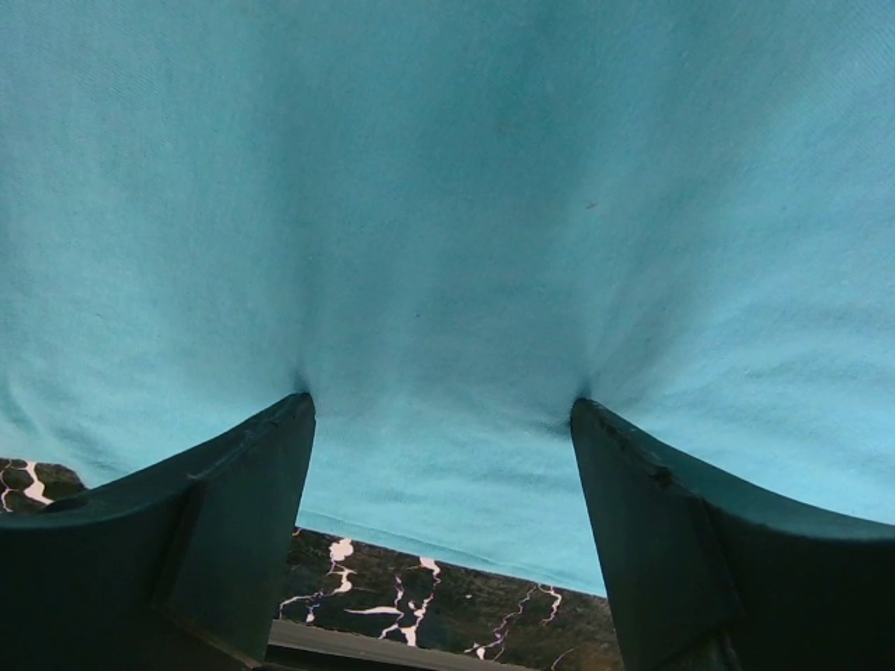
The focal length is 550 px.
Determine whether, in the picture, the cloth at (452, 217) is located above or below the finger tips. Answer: Above
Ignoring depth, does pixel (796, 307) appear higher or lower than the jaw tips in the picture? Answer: Higher
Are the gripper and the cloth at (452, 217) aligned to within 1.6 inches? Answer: Nope
